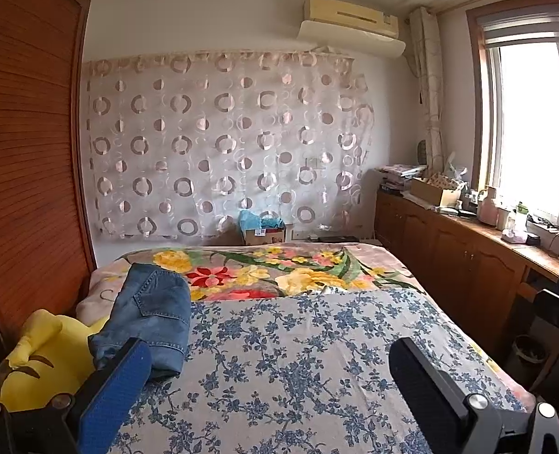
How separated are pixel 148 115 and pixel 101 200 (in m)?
0.729

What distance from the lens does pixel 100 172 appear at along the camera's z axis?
181.0cm

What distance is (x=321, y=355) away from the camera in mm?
423

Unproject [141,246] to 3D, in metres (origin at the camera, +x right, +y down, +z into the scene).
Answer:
(-1.062, 0.128, 2.035)

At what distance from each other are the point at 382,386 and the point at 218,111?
195.8 centimetres

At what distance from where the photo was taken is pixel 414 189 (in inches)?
75.27

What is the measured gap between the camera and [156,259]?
1.292 m

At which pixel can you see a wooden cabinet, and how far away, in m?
(451, 238), 1.523 m

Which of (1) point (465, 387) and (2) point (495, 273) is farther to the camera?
(2) point (495, 273)

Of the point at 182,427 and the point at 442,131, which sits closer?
the point at 182,427

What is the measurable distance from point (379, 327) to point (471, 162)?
1810 mm

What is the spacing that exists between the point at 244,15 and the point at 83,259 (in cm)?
195.0

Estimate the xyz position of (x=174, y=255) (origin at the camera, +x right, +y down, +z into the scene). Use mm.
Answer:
(-524, 134, 1358)

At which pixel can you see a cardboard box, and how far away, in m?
[264, 231], 2.002 m

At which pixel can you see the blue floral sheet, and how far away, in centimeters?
[300, 390], 35.2 centimeters

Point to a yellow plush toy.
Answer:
(40, 363)

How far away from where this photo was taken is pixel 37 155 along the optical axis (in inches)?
26.86

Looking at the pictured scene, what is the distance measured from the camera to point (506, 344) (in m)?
1.031

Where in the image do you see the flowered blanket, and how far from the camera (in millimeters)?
(276,270), 1295 millimeters

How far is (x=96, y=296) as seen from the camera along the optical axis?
858 mm

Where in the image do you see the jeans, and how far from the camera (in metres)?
(151,316), 0.424 metres

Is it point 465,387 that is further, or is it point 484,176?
point 484,176

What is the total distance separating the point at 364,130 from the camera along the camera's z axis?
7.007 ft
